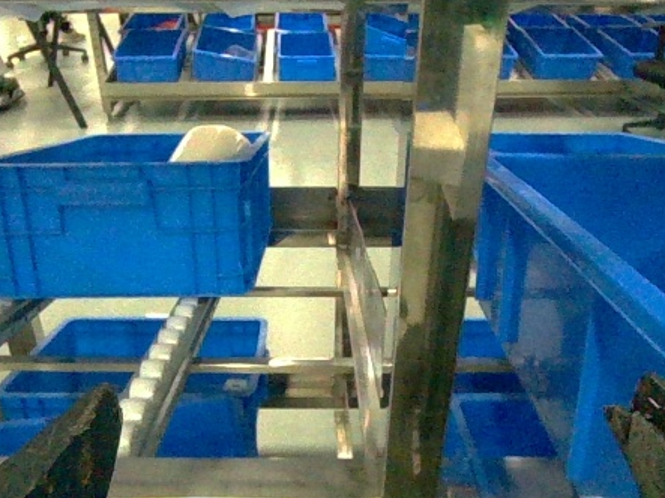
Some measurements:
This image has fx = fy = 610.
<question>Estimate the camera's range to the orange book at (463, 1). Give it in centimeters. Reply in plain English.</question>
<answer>I can't answer that: there isn't an orange book in the photo.</answer>
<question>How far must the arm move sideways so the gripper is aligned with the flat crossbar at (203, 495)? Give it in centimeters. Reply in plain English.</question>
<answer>It's 9.2 centimeters left.</answer>
